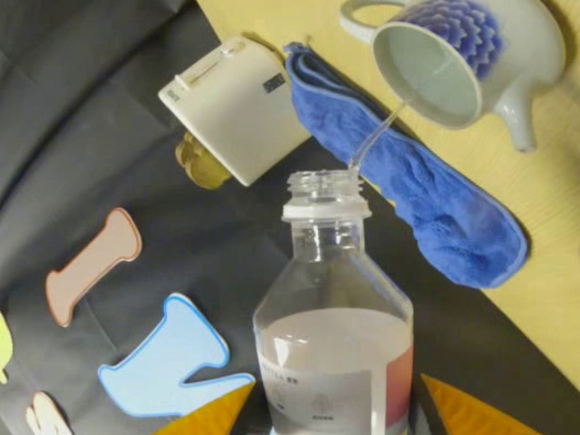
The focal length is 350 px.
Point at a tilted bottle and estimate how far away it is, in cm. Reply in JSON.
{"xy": [335, 383], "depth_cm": 9.9}
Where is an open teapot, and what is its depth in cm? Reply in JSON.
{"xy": [463, 53], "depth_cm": 10.4}
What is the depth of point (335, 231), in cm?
11.6
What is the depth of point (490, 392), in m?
0.49
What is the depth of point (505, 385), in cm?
48.8
